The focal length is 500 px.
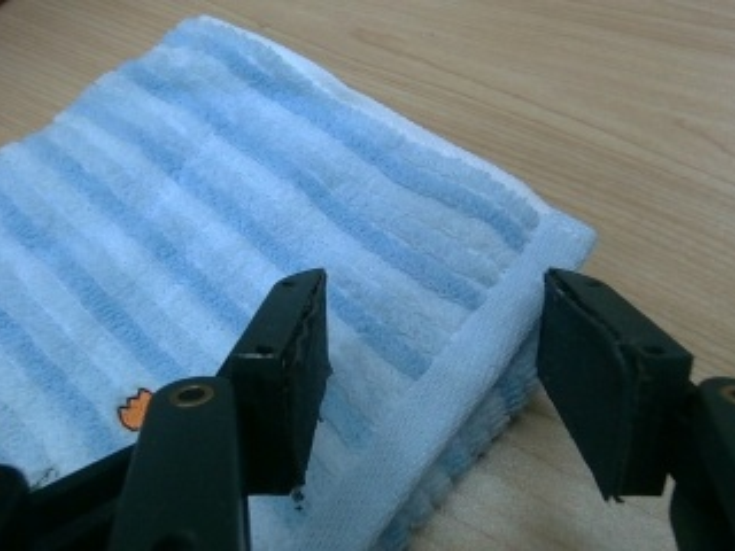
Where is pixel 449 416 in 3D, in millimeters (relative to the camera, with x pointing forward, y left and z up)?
(94, -16, -27)

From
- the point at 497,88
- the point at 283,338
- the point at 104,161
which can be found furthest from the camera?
the point at 497,88

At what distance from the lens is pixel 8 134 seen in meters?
0.173

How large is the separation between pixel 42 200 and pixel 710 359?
0.171 meters

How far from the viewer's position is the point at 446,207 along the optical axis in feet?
0.383

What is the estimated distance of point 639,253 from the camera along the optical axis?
0.424ft

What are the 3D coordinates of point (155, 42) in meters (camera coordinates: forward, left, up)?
(0.192, 0.080, 0.088)

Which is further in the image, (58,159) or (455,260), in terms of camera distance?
(58,159)

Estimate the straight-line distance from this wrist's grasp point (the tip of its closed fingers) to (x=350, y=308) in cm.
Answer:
1.9

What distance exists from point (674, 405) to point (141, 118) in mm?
147

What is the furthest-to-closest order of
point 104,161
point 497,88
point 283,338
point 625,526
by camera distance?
1. point 497,88
2. point 104,161
3. point 625,526
4. point 283,338

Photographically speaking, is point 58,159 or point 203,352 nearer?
point 203,352

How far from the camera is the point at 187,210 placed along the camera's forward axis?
0.130m

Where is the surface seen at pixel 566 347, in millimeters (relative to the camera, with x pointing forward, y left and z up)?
(81, -33, -12)

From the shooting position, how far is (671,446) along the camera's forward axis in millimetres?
66

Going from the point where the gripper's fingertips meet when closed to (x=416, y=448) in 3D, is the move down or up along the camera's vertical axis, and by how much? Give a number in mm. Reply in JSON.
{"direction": "down", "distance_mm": 26}

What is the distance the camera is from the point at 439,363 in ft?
0.324

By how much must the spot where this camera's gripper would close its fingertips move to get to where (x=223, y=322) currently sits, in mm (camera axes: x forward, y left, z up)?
(4, 47, -4)

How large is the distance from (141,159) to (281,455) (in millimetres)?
101

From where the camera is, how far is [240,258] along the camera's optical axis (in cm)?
12.3

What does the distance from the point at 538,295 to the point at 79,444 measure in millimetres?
101

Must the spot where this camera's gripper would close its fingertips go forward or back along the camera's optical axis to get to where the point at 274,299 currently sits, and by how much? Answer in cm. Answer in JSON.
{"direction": "back", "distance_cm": 2.8}

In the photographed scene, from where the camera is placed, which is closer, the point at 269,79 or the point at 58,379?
the point at 58,379

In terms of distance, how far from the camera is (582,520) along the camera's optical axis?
0.100m

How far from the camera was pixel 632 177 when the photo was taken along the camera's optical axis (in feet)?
0.464

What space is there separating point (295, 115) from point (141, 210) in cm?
4.8
